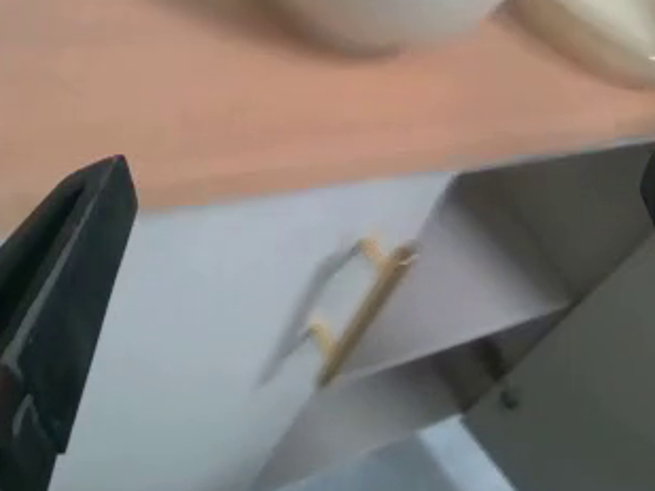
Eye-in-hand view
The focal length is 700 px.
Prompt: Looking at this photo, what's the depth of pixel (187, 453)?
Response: It's 54.2 cm away.

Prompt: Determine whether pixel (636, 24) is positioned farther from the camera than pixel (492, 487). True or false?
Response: False

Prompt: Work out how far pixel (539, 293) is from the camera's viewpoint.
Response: It's about 79.4 cm away.

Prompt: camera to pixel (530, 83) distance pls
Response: Somewhere near 34.9 cm.

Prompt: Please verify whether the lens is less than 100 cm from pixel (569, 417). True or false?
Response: True

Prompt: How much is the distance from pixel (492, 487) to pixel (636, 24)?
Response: They're about 82.8 cm apart.

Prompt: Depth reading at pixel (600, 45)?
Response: I'd estimate 38.3 cm.

